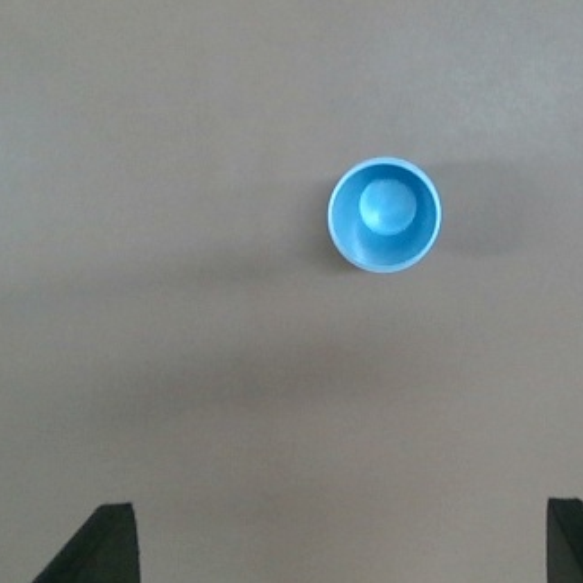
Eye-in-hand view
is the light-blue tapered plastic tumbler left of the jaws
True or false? False.
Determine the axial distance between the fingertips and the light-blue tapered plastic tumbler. Looking down the gripper's axis, the fingertips are behind the light-blue tapered plastic tumbler by 43.0 centimetres.
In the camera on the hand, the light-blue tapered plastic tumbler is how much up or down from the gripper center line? In the end effector frame, the vertical misalignment between the approach axis and the light-blue tapered plastic tumbler is 5.9 centimetres up.
